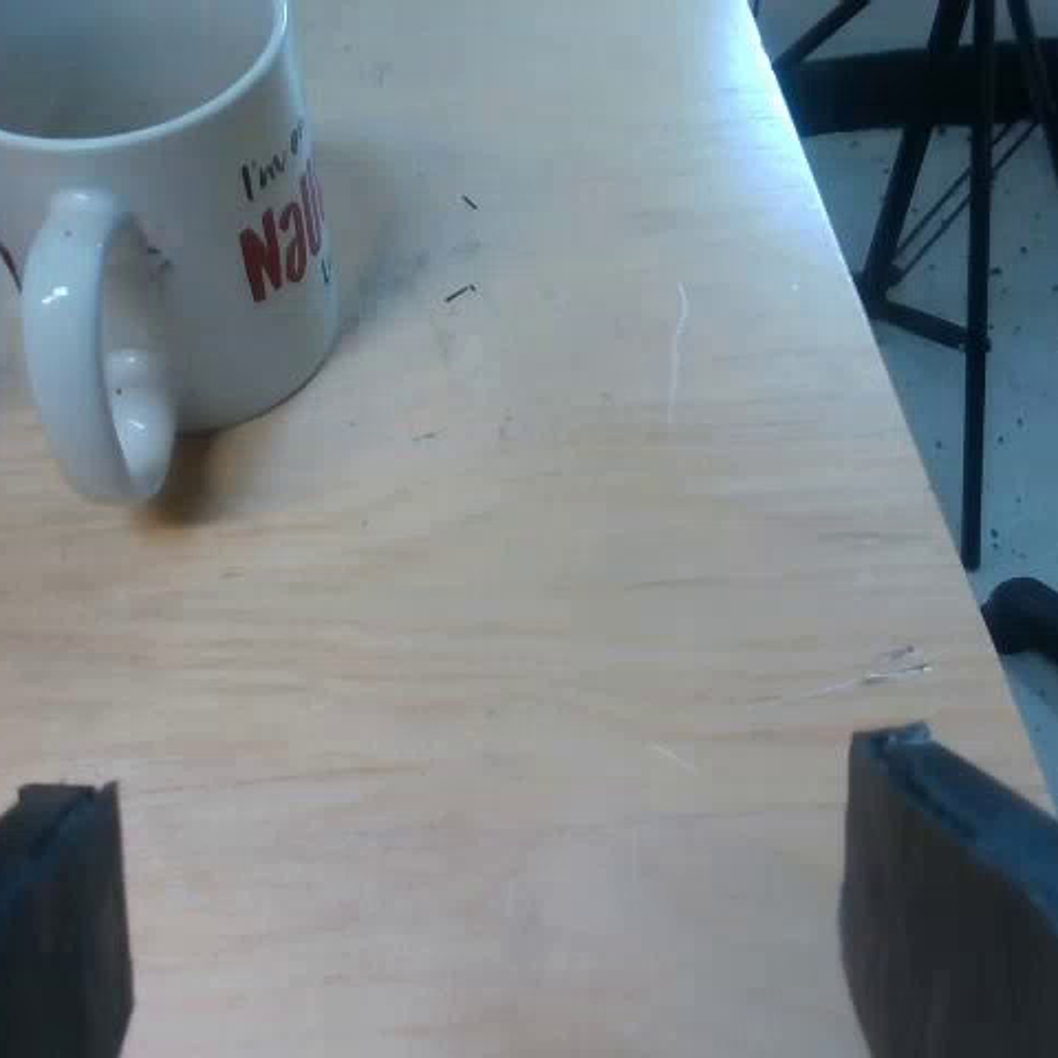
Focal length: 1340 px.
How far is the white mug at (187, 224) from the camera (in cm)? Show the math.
Real size ~ 7.7 cm
Endpoints: (3, 258), (320, 201)
Apparent size = sqrt((320 - 3)**2 + (258 - 201)**2) = 322 px
Depth = focal length * real size / apparent size = 1340 * 7.7 / 322 = 32.0 cm
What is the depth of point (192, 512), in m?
0.346
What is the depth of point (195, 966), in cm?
27.9
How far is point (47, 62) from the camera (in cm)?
33.8
